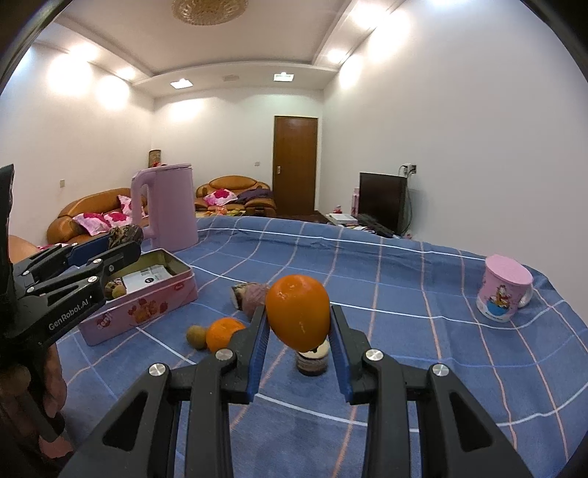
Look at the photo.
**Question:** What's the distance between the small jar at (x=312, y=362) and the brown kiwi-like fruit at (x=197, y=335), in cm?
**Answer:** Roughly 12.6 cm

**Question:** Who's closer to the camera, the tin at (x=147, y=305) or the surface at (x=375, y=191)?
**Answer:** The tin at (x=147, y=305)

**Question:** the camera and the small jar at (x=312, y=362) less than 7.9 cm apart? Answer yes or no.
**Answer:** No

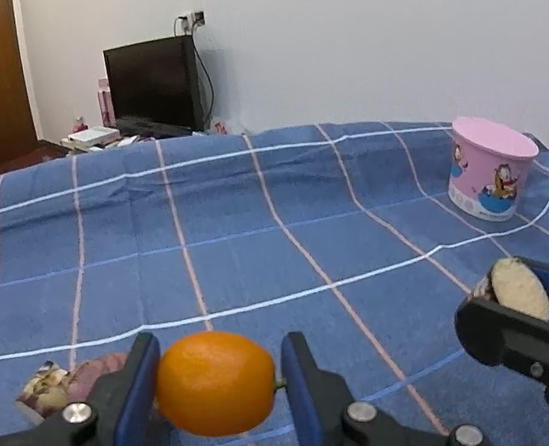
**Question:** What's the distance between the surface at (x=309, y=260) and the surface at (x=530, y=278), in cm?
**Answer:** Roughly 18.1 cm

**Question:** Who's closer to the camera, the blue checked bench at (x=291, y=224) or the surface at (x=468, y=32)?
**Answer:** The blue checked bench at (x=291, y=224)

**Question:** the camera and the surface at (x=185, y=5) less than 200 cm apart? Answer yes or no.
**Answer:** Yes

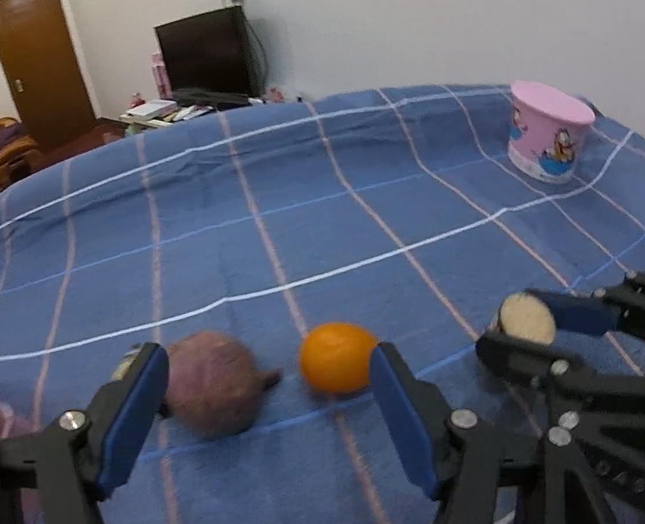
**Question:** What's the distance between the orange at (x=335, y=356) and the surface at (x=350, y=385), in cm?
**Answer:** Roughly 1.7 cm

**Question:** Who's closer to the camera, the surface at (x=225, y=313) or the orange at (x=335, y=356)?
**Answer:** The orange at (x=335, y=356)

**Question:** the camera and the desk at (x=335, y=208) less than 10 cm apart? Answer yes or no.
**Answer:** No

